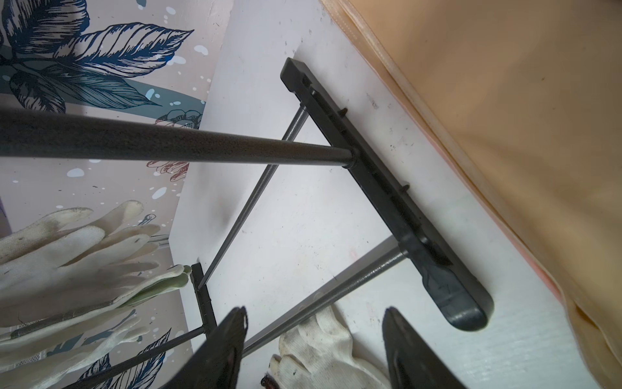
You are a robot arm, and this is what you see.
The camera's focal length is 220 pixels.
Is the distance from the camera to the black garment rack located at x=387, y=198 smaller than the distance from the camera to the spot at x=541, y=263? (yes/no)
no
